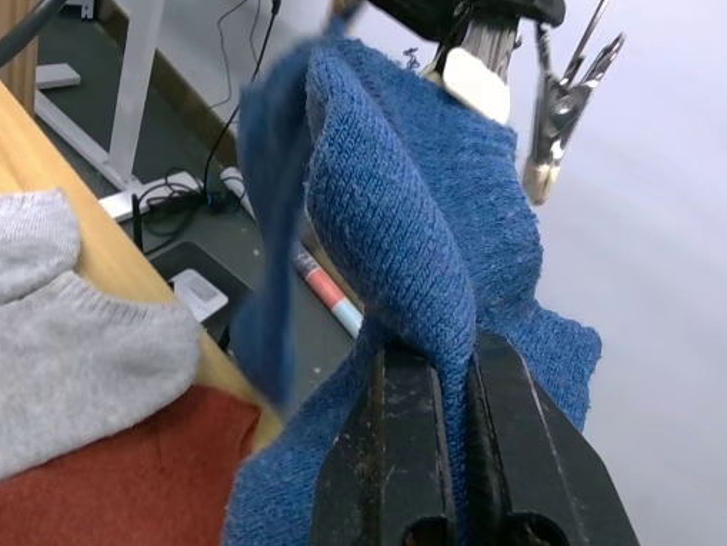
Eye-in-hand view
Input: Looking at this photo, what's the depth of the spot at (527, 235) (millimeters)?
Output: That's 116 mm.
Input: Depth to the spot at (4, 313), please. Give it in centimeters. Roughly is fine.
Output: That's 26 cm.
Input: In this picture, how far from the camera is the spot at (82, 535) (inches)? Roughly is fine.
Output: 8 in from the camera.
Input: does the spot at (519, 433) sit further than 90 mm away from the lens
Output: no
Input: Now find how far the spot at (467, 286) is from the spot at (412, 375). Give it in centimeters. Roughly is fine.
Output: It's about 2 cm.
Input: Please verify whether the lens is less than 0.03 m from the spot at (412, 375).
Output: no
